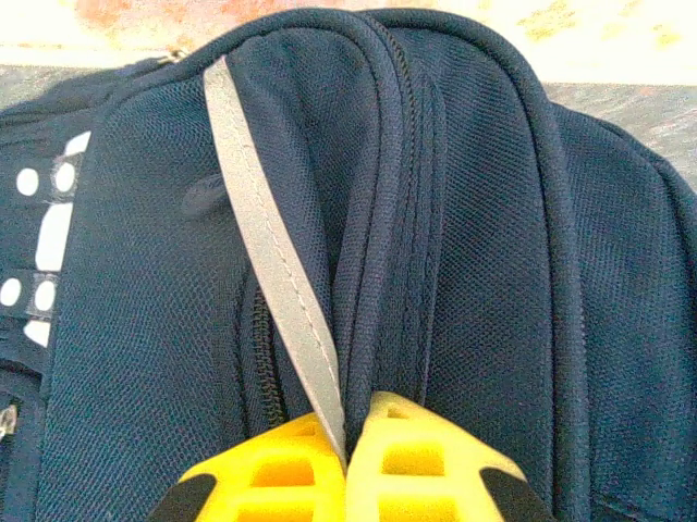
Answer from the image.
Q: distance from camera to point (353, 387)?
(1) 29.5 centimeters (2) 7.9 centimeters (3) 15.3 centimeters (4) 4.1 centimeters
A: (2) 7.9 centimeters
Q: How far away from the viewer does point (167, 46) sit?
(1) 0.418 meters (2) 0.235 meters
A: (1) 0.418 meters
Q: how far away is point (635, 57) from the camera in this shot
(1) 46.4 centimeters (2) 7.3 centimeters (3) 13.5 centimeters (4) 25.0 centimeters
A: (1) 46.4 centimeters
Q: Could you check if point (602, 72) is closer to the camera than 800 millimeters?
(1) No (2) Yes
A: (2) Yes
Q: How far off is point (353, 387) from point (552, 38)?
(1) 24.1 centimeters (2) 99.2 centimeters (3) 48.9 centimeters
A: (3) 48.9 centimeters
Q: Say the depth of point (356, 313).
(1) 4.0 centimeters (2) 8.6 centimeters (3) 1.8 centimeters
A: (2) 8.6 centimeters
